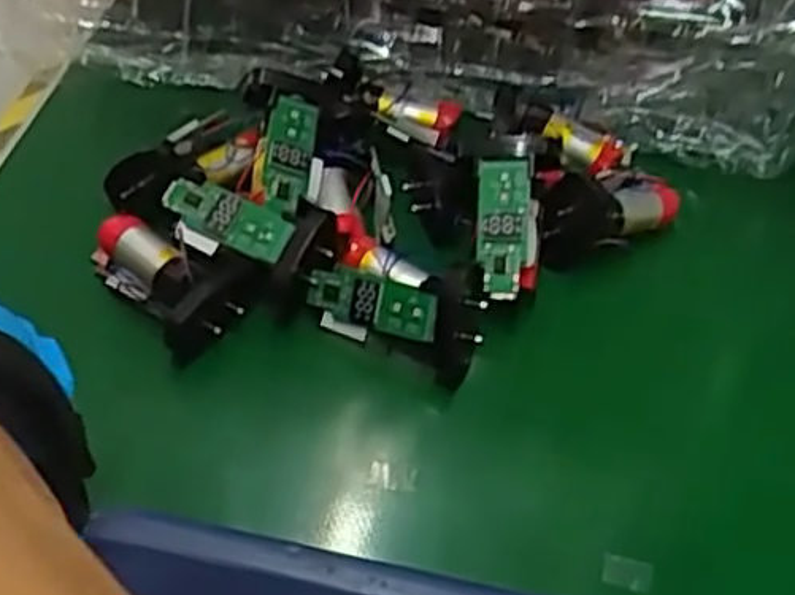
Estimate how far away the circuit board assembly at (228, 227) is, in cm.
31.0
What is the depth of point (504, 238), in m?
0.304
